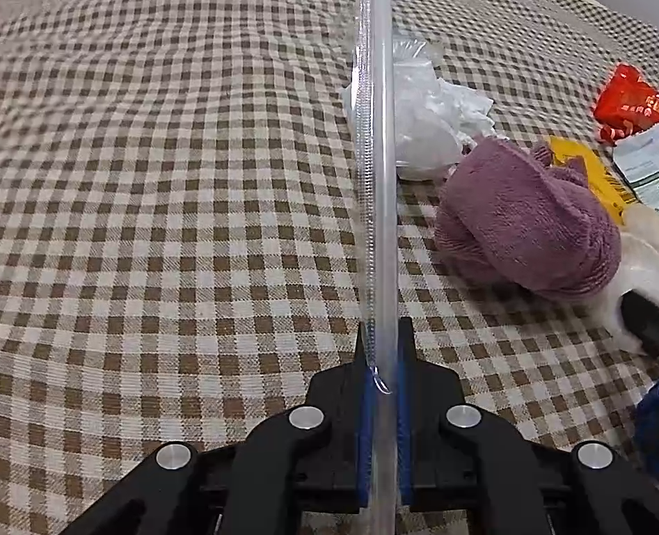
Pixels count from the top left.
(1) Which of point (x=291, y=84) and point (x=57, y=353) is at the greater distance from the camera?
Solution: Point (x=291, y=84)
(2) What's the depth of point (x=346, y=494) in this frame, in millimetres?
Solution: 64 millimeters
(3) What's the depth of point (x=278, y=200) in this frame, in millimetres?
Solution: 178 millimeters
